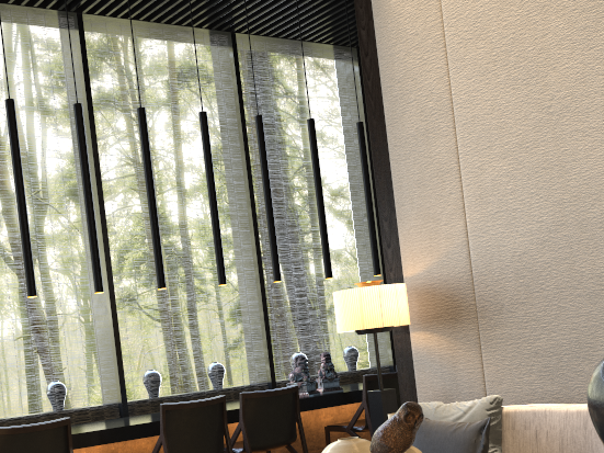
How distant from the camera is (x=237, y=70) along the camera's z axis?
892 centimetres

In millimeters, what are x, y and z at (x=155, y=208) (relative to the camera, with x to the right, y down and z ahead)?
(-1017, -118, 6767)

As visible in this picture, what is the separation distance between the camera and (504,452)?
4.23 meters

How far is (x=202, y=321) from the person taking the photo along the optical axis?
8.30m

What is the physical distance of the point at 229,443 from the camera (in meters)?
5.87

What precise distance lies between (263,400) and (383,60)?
2212mm

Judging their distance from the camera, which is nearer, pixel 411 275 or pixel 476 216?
pixel 476 216

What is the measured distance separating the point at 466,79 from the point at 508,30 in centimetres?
31

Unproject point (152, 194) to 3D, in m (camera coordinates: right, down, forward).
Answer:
(-1.03, -0.22, 6.78)

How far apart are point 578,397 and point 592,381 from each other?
2009 millimetres

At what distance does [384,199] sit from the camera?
526cm

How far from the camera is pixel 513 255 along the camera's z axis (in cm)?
459

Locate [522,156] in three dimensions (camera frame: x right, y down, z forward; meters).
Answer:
(1.01, -0.31, 4.56)

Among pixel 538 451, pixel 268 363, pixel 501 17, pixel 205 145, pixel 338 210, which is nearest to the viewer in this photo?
pixel 538 451

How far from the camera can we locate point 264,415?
6.08 m

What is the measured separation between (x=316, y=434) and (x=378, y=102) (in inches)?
117

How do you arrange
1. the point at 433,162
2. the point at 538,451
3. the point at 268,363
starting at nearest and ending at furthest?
the point at 538,451
the point at 433,162
the point at 268,363

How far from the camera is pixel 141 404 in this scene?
307 inches

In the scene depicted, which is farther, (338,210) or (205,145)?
(338,210)

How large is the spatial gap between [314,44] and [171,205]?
2.33 meters

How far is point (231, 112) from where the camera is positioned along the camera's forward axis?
897cm

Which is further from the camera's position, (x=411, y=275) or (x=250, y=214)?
(x=250, y=214)

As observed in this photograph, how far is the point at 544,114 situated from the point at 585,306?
2.88ft
